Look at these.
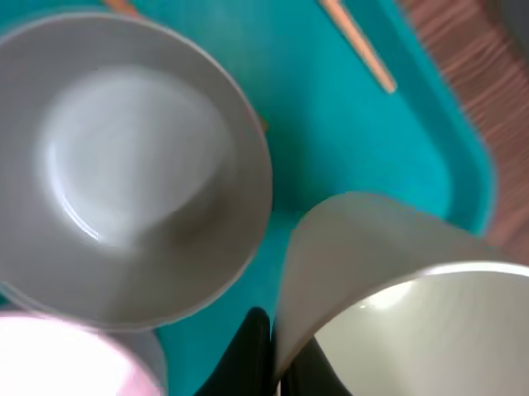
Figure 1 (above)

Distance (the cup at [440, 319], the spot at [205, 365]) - 14.3 cm
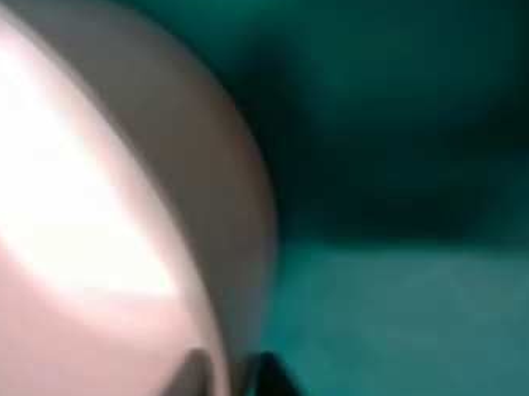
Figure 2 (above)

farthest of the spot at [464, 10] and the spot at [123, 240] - the spot at [123, 240]
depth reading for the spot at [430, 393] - 12.2 cm
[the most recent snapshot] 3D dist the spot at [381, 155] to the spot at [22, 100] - 8.3 cm
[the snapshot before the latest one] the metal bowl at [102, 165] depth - 17.7 cm
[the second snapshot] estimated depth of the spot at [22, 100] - 11.8 cm
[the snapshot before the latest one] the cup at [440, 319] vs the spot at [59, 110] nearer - the cup at [440, 319]
